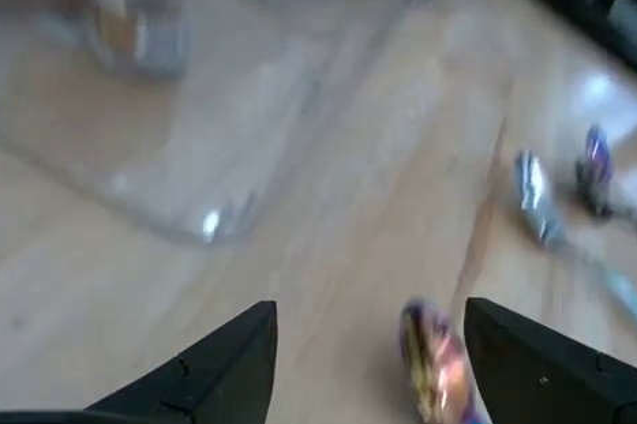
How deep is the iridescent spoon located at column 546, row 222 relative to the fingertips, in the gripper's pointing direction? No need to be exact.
15 centimetres
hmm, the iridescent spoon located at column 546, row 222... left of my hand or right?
right
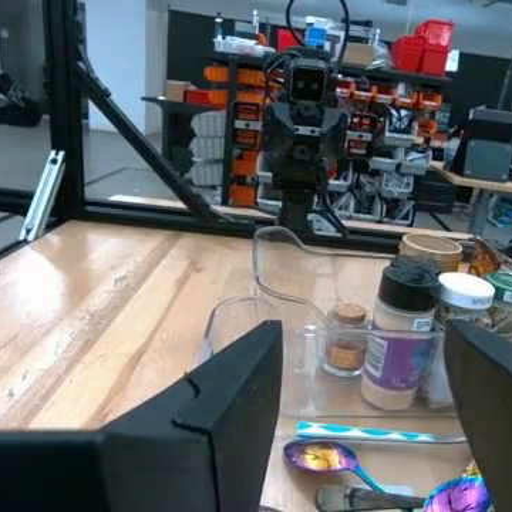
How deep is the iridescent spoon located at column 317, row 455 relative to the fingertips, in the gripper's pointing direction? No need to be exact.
14 centimetres
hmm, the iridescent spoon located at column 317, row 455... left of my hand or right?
left
